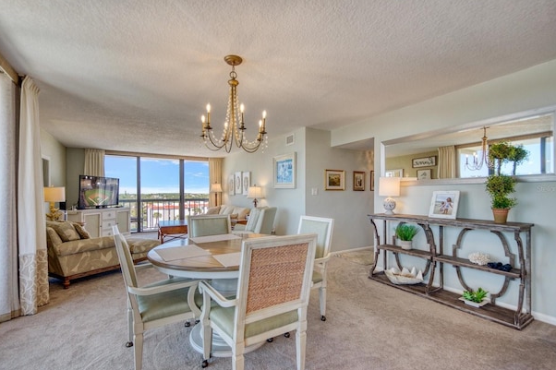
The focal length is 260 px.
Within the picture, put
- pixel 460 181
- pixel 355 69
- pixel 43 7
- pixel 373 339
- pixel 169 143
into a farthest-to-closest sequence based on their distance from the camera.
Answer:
pixel 169 143, pixel 460 181, pixel 355 69, pixel 373 339, pixel 43 7

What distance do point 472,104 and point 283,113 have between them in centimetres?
224

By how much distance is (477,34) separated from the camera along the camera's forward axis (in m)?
1.91

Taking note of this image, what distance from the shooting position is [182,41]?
1978 millimetres

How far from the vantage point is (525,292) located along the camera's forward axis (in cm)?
246

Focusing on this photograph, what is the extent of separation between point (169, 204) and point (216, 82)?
6194mm

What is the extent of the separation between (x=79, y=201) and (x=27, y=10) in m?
5.47

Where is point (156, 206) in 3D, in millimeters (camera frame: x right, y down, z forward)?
(-3680, 651, 7894)

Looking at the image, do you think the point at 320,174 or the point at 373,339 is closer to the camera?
the point at 373,339

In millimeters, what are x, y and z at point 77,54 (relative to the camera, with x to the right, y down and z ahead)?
(-1673, -1082, 2184)

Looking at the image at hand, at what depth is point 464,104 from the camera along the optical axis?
293cm

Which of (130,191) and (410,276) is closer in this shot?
(410,276)

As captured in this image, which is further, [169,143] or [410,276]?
[169,143]

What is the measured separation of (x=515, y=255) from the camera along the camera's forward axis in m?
2.52

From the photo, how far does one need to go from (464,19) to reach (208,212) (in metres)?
6.83

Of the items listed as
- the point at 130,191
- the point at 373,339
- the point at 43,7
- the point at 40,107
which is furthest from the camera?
the point at 130,191

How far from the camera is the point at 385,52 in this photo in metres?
2.13

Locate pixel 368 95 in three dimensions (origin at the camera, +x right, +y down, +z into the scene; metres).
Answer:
(1.06, -1.05, 3.10)

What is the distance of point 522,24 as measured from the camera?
5.91 ft

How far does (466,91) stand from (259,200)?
4268mm

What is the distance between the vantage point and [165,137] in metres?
5.49

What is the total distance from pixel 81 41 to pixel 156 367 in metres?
2.42

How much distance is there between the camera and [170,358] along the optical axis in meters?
1.82
